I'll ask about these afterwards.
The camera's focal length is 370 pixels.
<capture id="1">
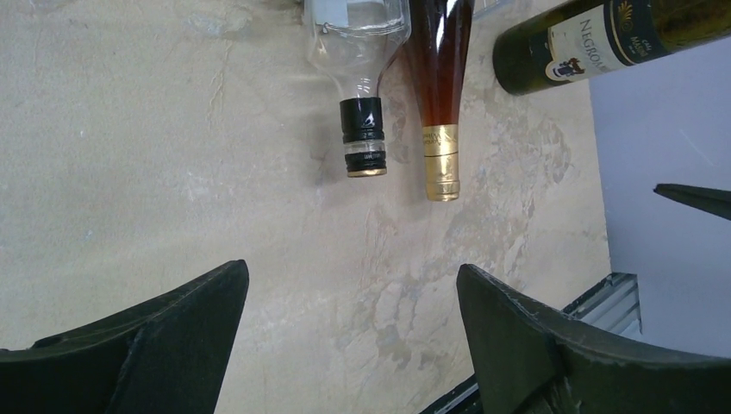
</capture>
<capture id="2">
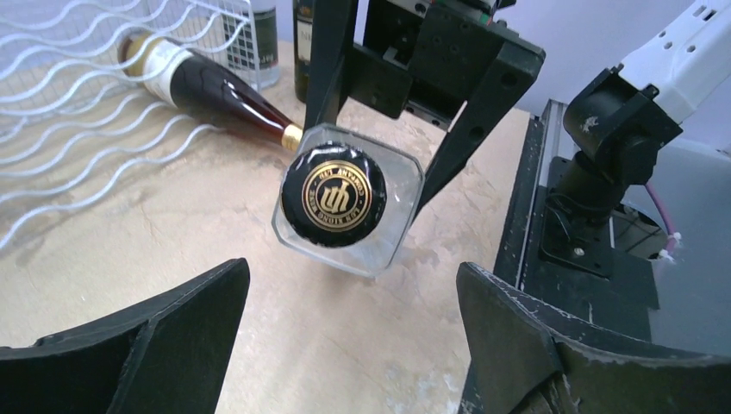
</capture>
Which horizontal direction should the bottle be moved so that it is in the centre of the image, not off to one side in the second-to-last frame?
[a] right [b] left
b
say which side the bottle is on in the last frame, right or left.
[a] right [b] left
b
